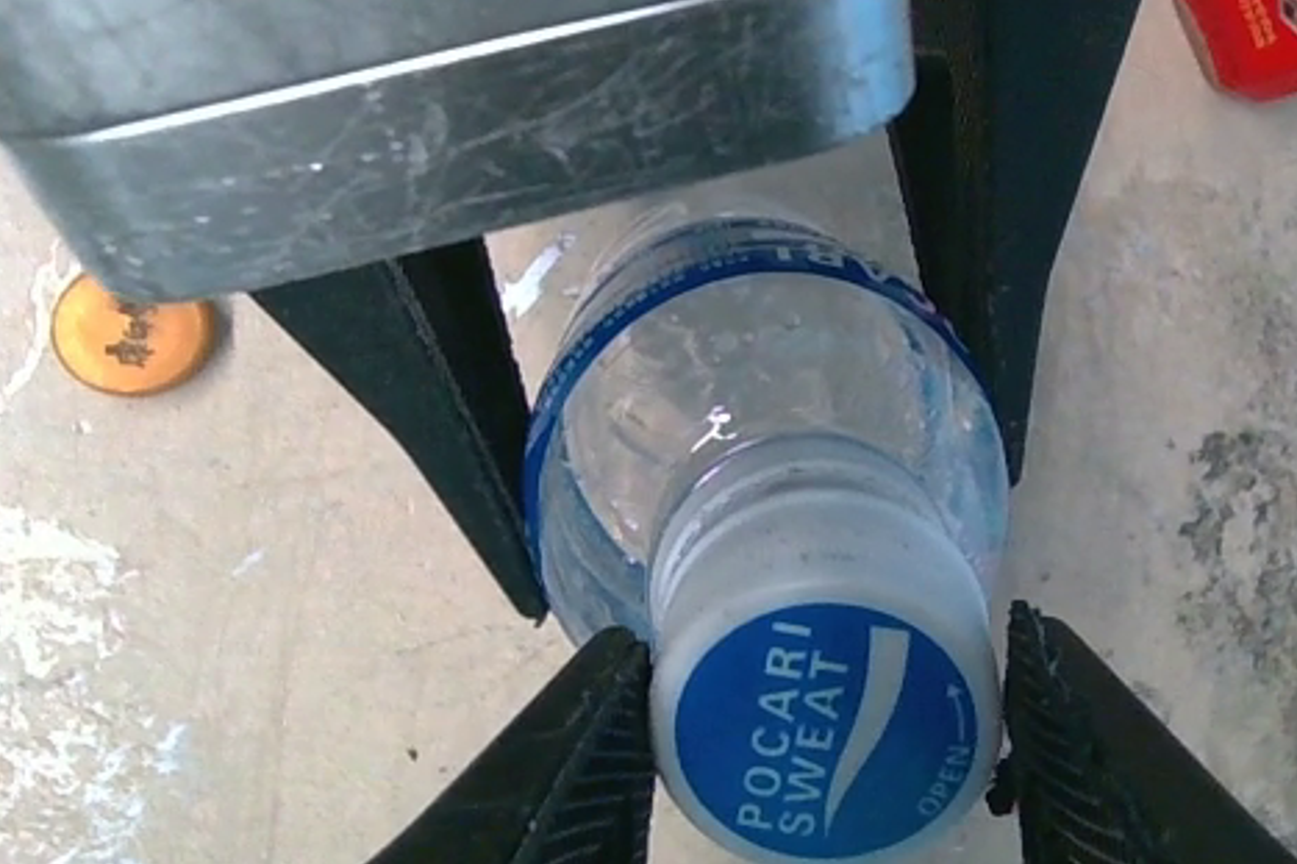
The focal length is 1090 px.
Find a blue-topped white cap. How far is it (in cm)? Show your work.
Position in the image: (823, 632)
Endpoints: (656, 677), (995, 677)
Span in the image = 995 - 656 = 339 px
True span: about 2.8 cm
Depth = focal length * true span / span in the image = 1090 * 2.8 / 339 = 9.0 cm
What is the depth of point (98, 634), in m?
0.23
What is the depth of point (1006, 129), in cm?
11.9
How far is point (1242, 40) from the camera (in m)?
0.35
